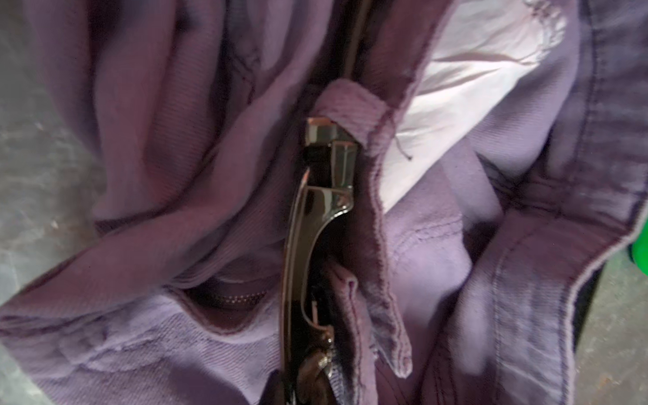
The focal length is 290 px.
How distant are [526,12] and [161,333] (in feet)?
0.57

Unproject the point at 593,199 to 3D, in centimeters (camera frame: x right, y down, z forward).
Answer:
(13.4, -0.1, 15.9)

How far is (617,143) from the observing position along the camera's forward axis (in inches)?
6.05

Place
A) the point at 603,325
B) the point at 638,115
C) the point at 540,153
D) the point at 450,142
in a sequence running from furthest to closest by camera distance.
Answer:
the point at 603,325 > the point at 540,153 > the point at 638,115 > the point at 450,142

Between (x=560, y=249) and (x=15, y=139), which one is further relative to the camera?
(x=560, y=249)

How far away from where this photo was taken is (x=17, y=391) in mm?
103

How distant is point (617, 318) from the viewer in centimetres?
29.5

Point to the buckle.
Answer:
[304, 238]

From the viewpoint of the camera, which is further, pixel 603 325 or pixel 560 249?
pixel 603 325

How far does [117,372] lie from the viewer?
4.11 inches

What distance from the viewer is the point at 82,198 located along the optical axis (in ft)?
0.35

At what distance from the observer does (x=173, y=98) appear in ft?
0.33

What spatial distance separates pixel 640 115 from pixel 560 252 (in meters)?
0.07

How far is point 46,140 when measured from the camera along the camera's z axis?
0.10m

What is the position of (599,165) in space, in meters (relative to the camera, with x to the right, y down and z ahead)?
(0.134, -0.016, 0.157)

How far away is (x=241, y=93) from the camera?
109 millimetres

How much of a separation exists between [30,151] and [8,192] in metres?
0.02

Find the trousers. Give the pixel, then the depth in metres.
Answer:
[155,139], 0.098 metres

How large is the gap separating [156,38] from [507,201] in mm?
192
